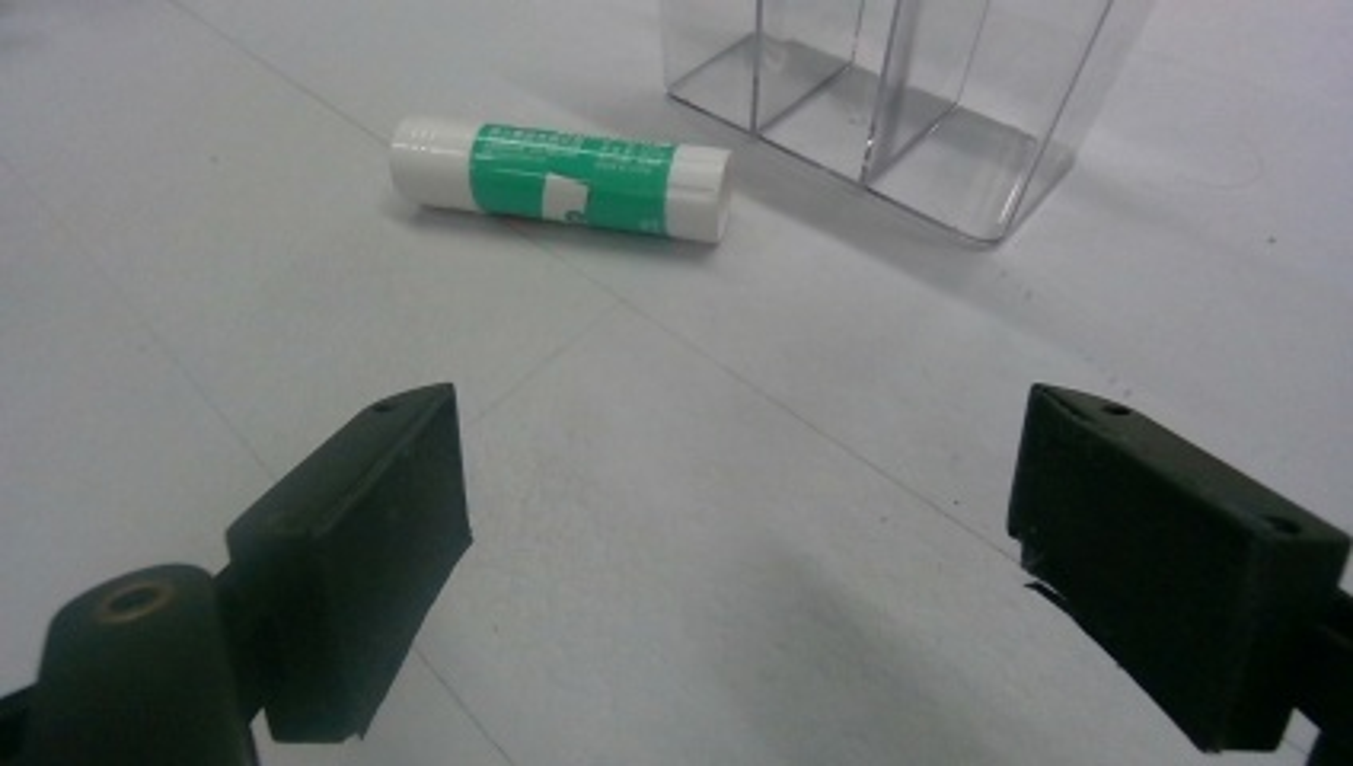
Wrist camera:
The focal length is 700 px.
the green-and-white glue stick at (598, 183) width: 22 mm
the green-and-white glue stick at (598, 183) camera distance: 186 mm
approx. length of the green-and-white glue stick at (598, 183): 97 mm
